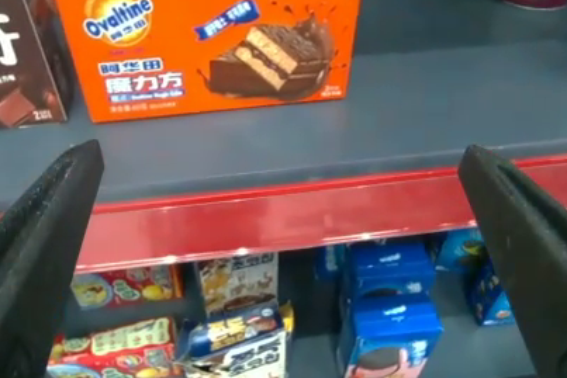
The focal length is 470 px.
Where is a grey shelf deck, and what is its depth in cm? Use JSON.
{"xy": [477, 73], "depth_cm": 35.6}
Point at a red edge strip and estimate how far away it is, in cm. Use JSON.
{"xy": [180, 228], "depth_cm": 27.4}
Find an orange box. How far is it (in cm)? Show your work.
Location: (211, 21)
Endpoints: (66, 35), (357, 16)
Apparent span = √((357 - 66)² + (35 - 16)²) = 292 px
Physical span ≈ 17.3 cm
Distance from the camera = focal length · physical span / apparent span = 470 · 17.3 / 292 = 27.8 cm
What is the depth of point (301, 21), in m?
0.284
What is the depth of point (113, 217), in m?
0.266
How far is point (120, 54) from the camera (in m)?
0.277
